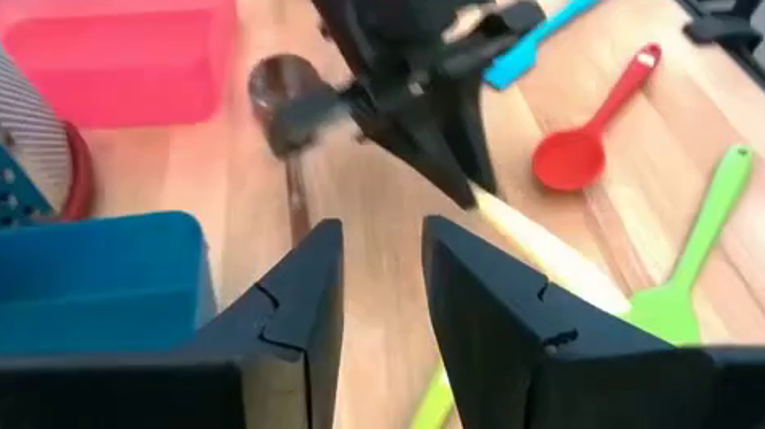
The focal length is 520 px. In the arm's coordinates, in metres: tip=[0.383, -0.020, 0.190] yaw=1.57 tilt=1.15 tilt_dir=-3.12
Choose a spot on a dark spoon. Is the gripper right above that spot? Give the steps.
Dark spoon: at (275, 83)
Spot straight below the gripper: below the image
Error right in the image ~ -0.061 m
Error up in the image ~ 0.264 m
Image right, in the arm's axes = (cos(yaw), sin(yaw)) = (cos(1.57), sin(1.57)) = (0.001, 1.000)
Image up, in the arm's axes = (-sin(yaw), cos(yaw)) = (-1.000, 0.001)
Move = error right * image right + error up * image up = -0.061 * (0.001, 1.000) + 0.264 * (-1.000, 0.001) = (-0.264, -0.061) m
Goal = tip + move = (0.383, -0.020) + (-0.264, -0.061) = (0.119, -0.081) m
Length of the move = sqrt((-0.264)**2 + (-0.061)**2) = 0.271 m
Lined up (within 0.02 m)? 0.271 >= 0.02, so no
